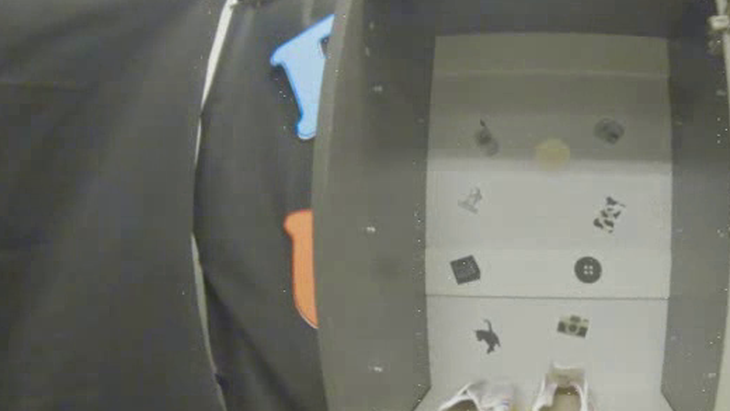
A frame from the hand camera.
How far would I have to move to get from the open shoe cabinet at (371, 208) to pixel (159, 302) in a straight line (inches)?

29.4 inches

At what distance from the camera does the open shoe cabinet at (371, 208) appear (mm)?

490 millimeters

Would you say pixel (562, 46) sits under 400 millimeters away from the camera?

No

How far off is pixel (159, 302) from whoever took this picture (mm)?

975 millimeters

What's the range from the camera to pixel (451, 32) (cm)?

65.2 centimeters

